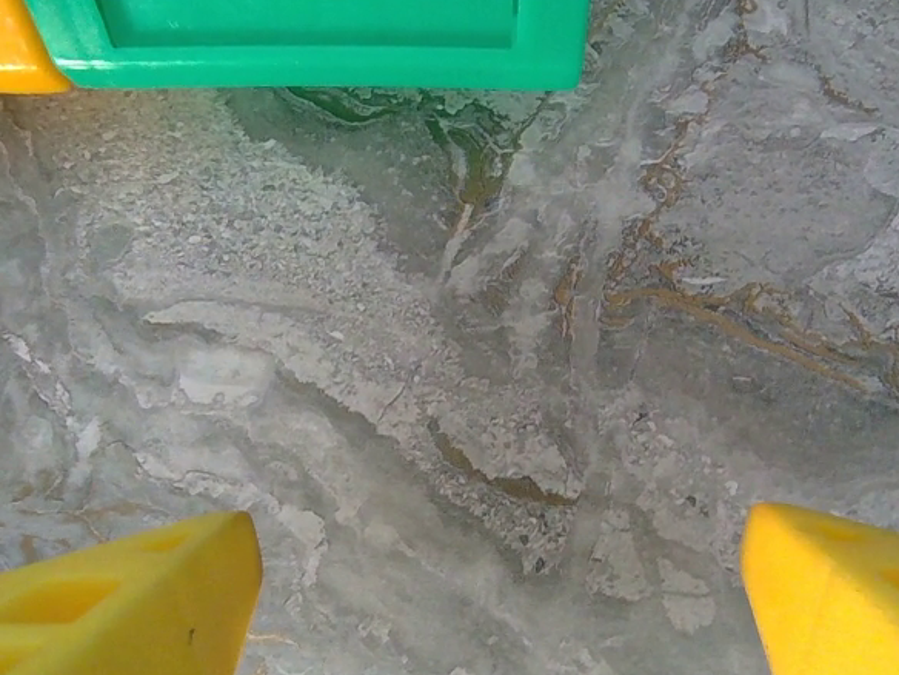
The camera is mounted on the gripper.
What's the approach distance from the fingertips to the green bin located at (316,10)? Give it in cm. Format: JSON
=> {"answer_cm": 7.6}
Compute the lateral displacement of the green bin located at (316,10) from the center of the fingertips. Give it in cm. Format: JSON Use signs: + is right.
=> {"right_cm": -4.0}
